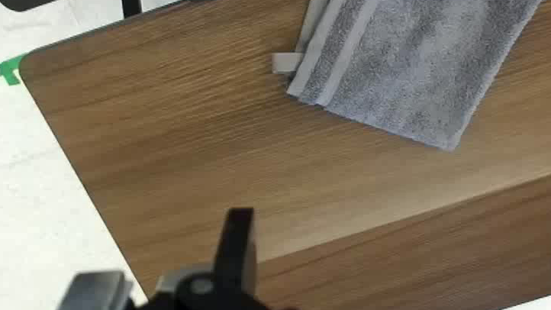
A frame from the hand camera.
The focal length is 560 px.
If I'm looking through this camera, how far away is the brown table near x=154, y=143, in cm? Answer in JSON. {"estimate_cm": 54.4}
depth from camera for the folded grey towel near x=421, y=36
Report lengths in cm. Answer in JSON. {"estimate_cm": 48.6}
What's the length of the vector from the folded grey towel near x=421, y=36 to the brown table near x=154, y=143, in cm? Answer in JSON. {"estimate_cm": 26.6}
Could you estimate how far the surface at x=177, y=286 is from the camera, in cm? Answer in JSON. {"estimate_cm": 11.5}
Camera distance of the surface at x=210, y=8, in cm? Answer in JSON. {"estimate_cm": 49.2}
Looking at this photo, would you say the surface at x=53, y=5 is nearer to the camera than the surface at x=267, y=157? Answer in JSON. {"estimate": false}
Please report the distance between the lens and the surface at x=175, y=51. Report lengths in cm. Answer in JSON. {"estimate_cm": 50.7}
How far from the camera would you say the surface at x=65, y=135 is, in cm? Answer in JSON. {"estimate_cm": 53.9}
